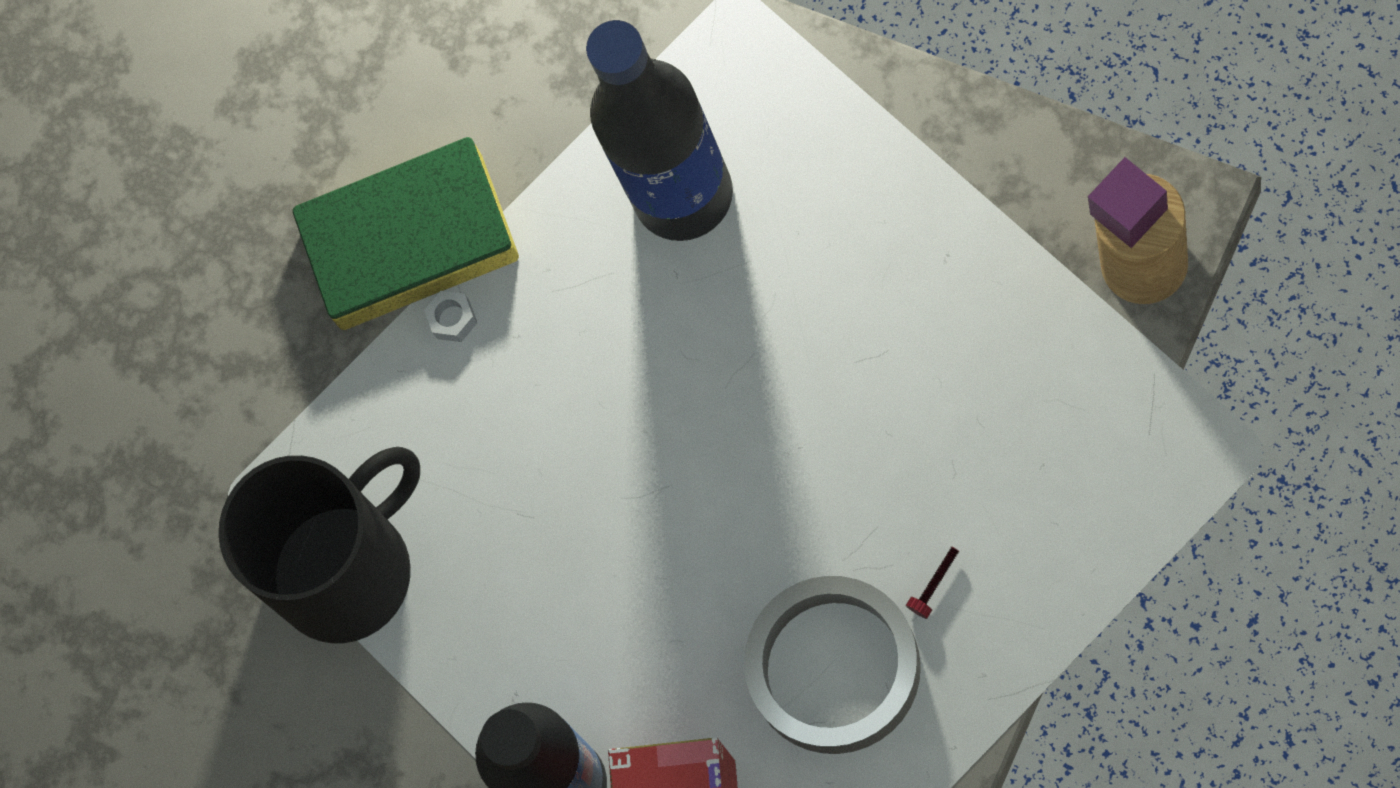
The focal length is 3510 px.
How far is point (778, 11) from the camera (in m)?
2.085
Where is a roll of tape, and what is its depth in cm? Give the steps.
Pixel: (807, 600)
Opposite edges: (792, 585), (872, 744)
Apparent size = √((872 − 792)² + (744 − 585)²) = 178 px
Actual size ≈ 10.0 cm
Distance = focal length × actual size / apparent size = 3510 × 10.0 / 178 = 197.2 cm
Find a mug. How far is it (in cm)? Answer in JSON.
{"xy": [314, 536], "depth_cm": 203.2}
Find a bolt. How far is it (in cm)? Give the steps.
Pixel: (931, 587)
Opposite edges: (915, 613), (957, 549)
Apparent size = √((957 − 915)² + (613 − 549)²) = 77 px
Actual size ≈ 4.4 cm
Distance = focal length × actual size / apparent size = 3510 × 4.4 / 77 = 200.6 cm
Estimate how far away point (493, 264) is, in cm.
205.4
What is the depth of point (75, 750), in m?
2.022
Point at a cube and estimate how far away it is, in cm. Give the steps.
Pixel: (1128, 202)
Opposite edges: (1103, 179), (1152, 224)
Apparent size = √((1152 − 1103)² + (224 − 179)²) = 67 px
Actual size ≈ 3.7 cm
Distance = focal length × actual size / apparent size = 3510 × 3.7 / 67 = 193.8 cm
